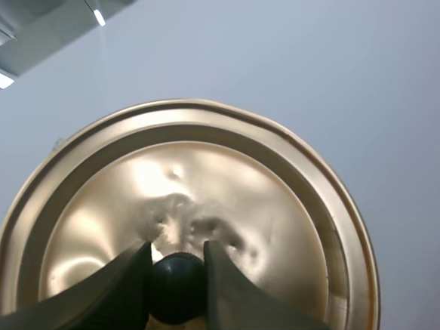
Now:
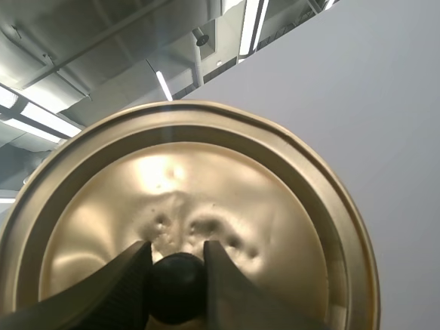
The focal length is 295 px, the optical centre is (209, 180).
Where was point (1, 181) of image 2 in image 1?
out of view
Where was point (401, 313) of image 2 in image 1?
hidden
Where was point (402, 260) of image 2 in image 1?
hidden
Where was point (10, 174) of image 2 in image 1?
out of view
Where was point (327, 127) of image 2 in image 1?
[259, 52]
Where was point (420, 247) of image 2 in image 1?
[342, 172]
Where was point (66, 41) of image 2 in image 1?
out of view
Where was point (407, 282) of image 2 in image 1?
hidden
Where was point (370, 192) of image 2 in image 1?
[300, 121]
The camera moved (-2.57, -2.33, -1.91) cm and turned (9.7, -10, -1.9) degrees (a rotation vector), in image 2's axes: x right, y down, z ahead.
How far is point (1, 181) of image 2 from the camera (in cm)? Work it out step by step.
Same point in image 1: out of view, so can't triangulate
Depth by eye ≈ 192.5 cm
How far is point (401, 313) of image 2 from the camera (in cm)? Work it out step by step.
Same point in image 1: hidden, so can't triangulate
Depth by eye ≈ 34.0 cm
